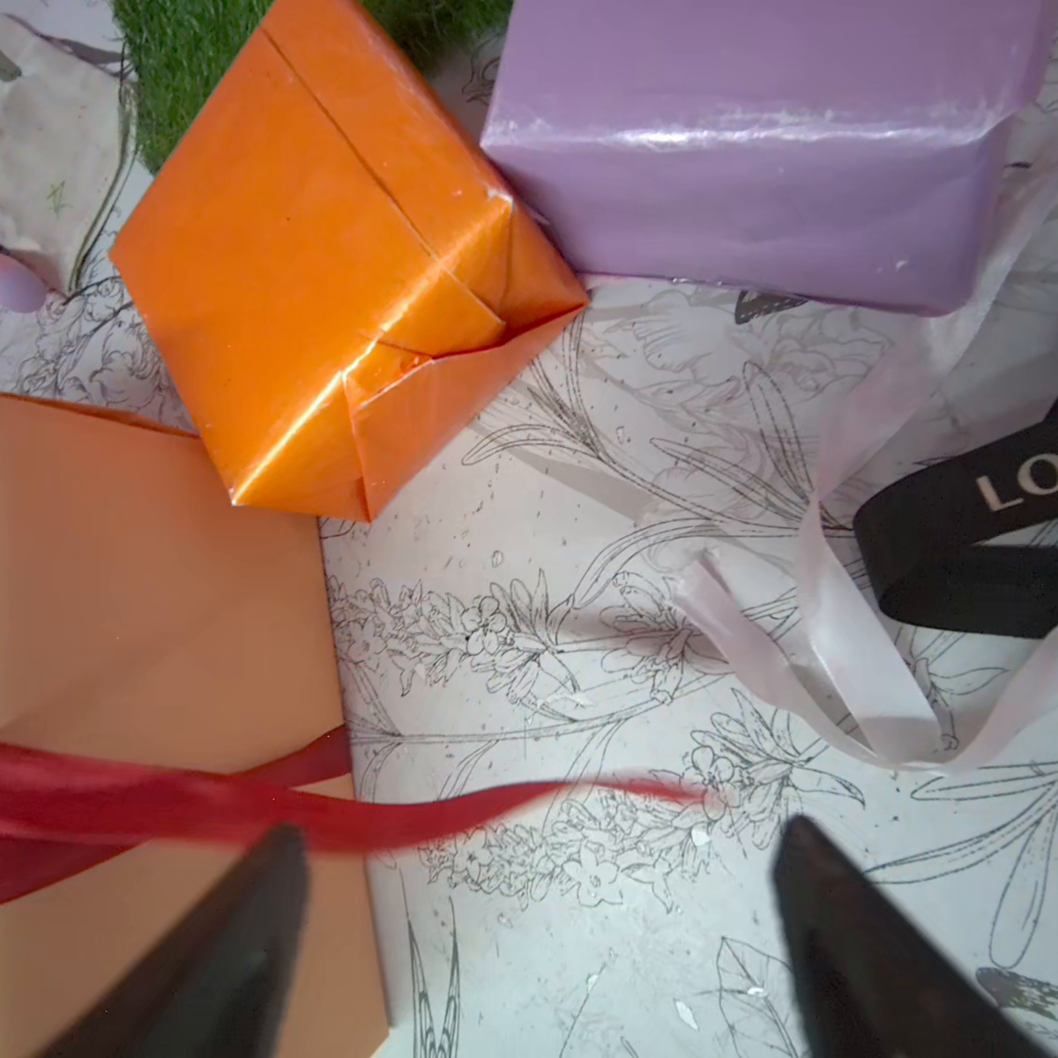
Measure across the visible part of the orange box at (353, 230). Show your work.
Physical span: about 13.1 cm
Opposite edges: (184, 400), (456, 127)
Span in pixels = sqrt((456 - 184)^2 + (400 - 127)^2) = 385 px
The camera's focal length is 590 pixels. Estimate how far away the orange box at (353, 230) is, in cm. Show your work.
Depth = focal length * physical span / span in pixels = 590 * 13.1 / 385 = 20.1 cm
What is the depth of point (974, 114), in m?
0.130
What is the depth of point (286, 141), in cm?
20.7
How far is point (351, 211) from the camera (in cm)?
19.3
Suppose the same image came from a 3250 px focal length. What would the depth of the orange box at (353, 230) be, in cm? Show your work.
Depth = focal length * physical span / span in pixels = 3250 * 13.1 / 385 = 110.6 cm
